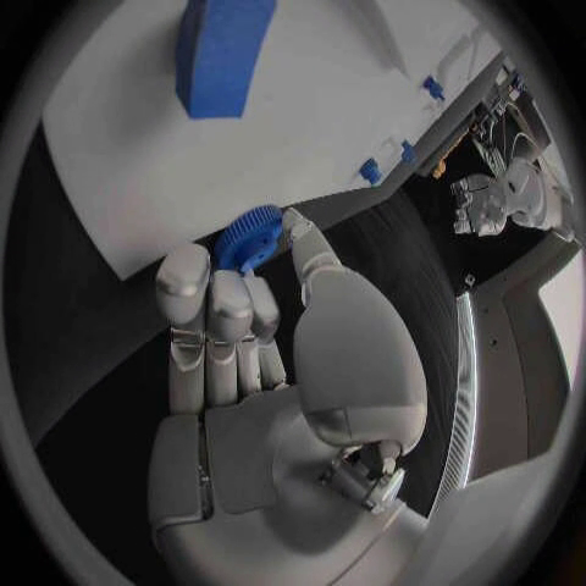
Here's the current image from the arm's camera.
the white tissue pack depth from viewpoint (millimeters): Not in view.
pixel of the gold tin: Not visible.
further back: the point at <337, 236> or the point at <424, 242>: point at <424, 242>
